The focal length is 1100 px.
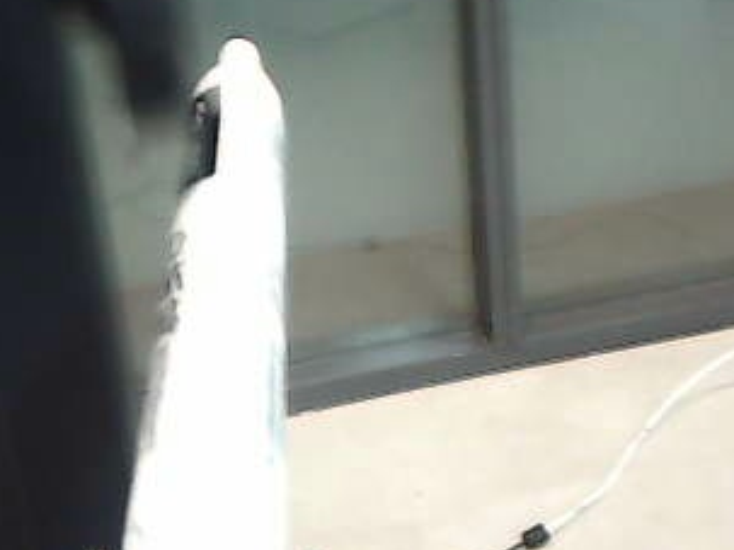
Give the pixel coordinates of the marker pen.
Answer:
(214, 400)

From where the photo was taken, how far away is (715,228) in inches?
77.12

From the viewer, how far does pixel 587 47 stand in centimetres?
172.2

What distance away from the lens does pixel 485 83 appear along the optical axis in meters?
1.684

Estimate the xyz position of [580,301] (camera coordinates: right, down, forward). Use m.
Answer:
(0.373, 0.044, 1.971)

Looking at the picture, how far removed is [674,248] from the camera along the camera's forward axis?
1.960 meters

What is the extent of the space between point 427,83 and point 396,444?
0.588 metres

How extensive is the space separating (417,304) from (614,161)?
0.407 metres

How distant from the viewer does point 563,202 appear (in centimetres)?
186.0

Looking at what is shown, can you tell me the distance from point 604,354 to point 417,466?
43.2 cm

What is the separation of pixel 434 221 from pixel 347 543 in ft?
1.729

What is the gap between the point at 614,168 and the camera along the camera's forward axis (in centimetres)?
185.0

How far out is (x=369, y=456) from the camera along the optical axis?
5.961 ft

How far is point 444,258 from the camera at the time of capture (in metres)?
1.874

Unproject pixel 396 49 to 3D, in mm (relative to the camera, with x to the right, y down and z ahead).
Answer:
(45, -343, 1660)
